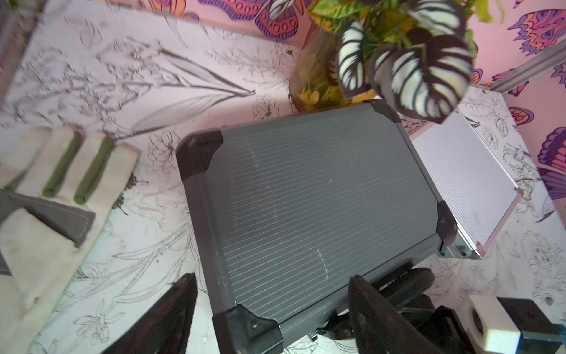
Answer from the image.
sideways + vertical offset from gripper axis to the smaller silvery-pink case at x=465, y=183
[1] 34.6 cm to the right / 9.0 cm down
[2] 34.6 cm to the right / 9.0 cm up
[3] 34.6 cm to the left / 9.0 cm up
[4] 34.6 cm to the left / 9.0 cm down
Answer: 1
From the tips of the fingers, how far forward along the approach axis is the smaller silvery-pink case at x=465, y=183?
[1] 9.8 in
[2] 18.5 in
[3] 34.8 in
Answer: 1
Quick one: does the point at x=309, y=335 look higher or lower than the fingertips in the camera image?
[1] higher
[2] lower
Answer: 2
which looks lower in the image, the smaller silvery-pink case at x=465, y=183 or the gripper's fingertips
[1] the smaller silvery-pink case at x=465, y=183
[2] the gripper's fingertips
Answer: 2
